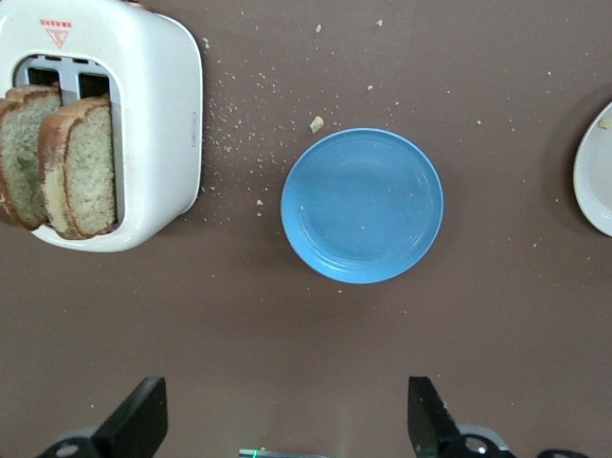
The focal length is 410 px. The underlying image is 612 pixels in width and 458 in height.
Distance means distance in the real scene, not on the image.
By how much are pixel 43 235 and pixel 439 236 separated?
441 millimetres

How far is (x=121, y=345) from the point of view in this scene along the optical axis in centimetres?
60.9

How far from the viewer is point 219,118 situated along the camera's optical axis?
494 millimetres

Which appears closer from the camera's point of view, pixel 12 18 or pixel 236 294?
pixel 12 18

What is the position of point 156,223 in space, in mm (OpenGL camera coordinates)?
(-143, 5, -394)

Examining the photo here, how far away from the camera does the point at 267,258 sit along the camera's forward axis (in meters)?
0.551

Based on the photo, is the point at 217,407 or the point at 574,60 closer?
the point at 574,60

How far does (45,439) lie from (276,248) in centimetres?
52.7

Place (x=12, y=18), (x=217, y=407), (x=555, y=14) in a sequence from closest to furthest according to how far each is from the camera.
(x=12, y=18) → (x=555, y=14) → (x=217, y=407)

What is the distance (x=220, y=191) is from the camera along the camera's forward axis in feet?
1.720

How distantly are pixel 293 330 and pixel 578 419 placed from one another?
460mm

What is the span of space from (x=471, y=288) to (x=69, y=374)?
612 millimetres

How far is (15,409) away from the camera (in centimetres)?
66.1

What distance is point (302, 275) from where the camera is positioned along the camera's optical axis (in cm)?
55.7

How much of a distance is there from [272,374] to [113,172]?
0.384 meters

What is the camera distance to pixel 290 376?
24.11 inches

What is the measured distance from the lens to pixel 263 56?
0.469m

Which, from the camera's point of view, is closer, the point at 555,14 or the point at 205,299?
the point at 555,14

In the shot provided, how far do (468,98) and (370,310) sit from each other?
0.299 m

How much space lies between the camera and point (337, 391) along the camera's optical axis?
24.33 inches

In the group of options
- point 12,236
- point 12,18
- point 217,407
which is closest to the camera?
point 12,18

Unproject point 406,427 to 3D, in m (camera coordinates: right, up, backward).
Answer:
(0.157, -0.312, -0.635)

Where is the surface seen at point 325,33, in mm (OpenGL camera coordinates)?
(22, 219, -458)
